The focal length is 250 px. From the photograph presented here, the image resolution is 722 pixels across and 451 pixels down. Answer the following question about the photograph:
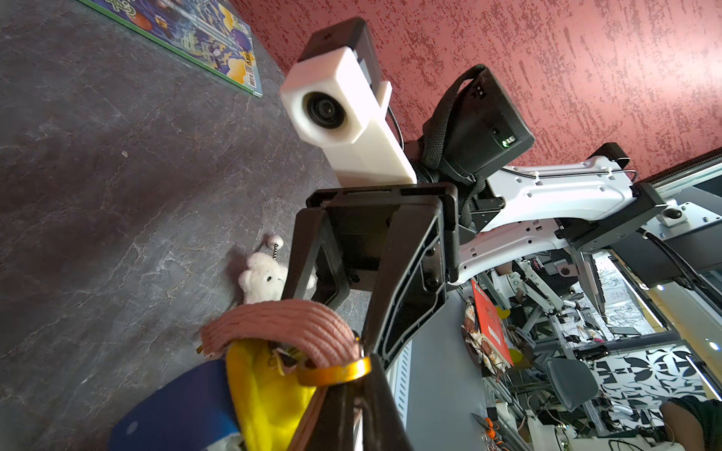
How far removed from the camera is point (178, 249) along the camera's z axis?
29.0 centimetres

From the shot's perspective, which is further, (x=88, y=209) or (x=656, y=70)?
(x=656, y=70)

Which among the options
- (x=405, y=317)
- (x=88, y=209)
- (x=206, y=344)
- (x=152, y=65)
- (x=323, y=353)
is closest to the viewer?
(x=323, y=353)

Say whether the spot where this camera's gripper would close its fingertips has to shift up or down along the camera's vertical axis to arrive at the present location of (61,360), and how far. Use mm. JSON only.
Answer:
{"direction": "down", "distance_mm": 48}

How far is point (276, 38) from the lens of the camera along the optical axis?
0.656 metres

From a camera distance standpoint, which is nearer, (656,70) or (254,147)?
(254,147)

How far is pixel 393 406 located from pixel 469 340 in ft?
2.703

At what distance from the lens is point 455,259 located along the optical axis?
0.166 m

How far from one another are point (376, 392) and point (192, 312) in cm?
27.7

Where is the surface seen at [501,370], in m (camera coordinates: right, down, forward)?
(0.423, 0.404, 0.747)

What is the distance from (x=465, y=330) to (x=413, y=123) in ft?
1.957

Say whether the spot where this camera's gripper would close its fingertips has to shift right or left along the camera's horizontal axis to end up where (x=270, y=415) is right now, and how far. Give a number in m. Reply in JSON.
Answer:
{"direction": "left", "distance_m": 0.032}

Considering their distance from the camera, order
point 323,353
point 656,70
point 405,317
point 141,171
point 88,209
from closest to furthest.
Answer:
point 323,353, point 405,317, point 88,209, point 141,171, point 656,70

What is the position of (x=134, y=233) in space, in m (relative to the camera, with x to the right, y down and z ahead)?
(-0.233, 0.010, 0.265)

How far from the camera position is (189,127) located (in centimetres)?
36.6

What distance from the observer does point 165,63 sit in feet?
1.245

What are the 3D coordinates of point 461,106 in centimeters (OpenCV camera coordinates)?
(7.7, -8.2, 18.9)

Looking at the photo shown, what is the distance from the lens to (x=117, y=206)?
0.264 m

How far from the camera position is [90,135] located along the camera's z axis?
0.270 m

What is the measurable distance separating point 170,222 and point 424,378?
0.543 meters

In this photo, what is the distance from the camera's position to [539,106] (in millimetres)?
603

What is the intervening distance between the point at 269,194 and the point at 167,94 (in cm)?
18.7

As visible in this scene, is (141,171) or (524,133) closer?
(524,133)

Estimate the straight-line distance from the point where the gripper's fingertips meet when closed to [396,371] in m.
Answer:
0.453

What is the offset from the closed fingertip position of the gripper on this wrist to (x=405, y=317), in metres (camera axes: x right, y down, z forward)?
(0.026, -0.002, 0.045)

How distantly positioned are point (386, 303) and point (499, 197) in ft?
0.686

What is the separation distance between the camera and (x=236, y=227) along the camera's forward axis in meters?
0.359
